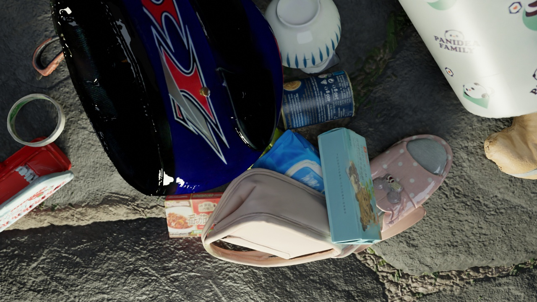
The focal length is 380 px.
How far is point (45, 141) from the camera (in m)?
0.610
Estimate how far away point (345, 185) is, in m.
0.568
